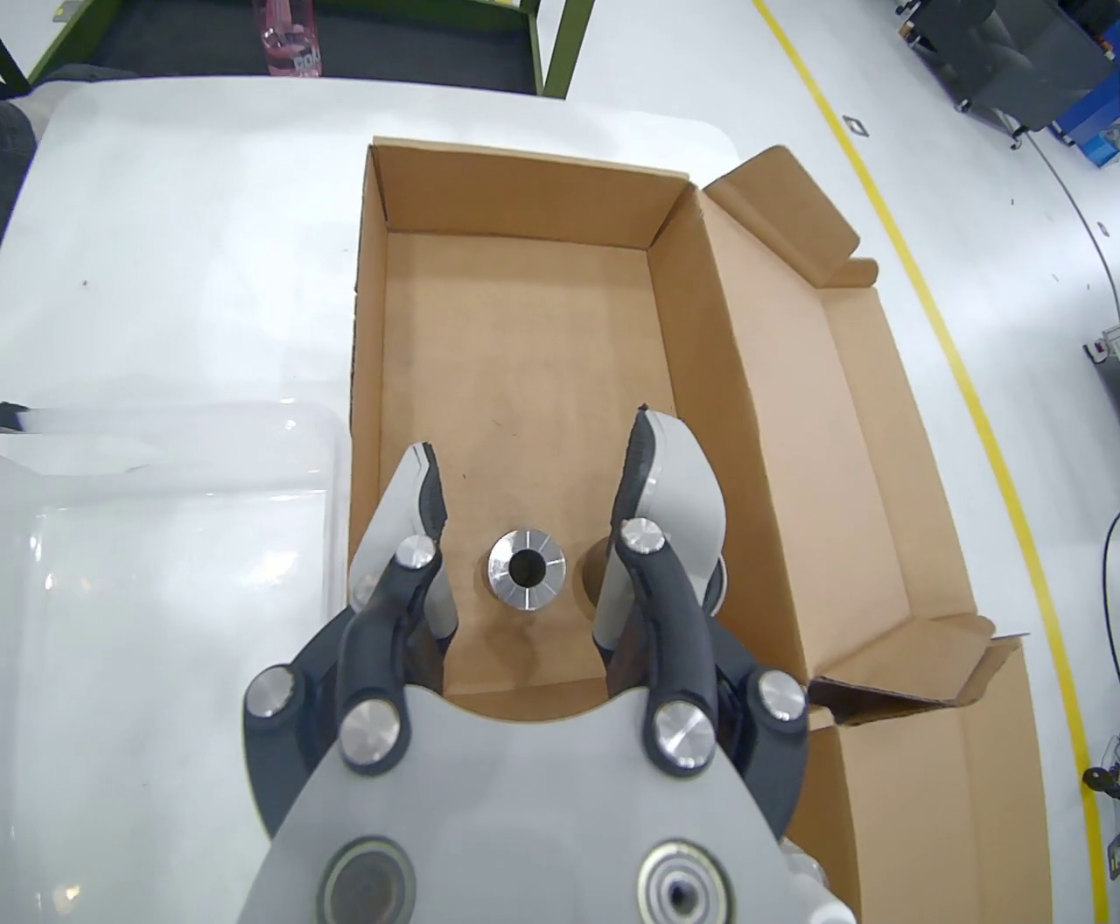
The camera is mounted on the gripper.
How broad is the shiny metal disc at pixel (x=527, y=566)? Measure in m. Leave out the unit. 0.038
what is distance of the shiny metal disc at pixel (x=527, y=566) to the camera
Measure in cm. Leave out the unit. 20.9
